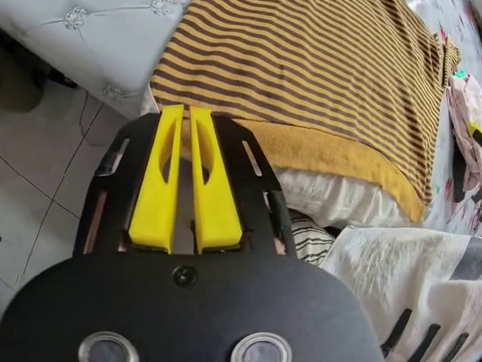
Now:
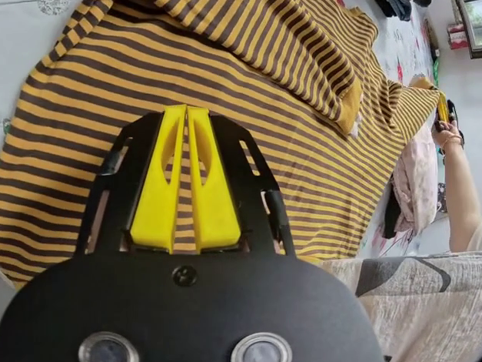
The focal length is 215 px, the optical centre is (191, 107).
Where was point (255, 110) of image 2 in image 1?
[329, 20]
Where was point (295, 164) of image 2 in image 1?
[364, 65]
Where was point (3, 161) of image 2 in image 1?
[182, 21]
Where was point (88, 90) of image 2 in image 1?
out of view
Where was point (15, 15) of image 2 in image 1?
out of view
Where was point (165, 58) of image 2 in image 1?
out of view
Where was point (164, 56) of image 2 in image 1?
out of view
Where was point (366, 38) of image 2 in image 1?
out of view
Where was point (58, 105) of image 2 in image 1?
out of view
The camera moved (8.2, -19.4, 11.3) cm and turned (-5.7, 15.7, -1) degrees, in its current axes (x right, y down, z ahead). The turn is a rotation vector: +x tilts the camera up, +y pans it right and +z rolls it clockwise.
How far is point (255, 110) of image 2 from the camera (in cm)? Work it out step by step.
In image 1: (329, 20)
Lens distortion: too large to triangulate
Depth by eye ≈ 25.8 cm
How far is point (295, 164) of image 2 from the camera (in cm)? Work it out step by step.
In image 1: (364, 65)
Lens distortion: too large to triangulate
Depth by eye ≈ 28.7 cm
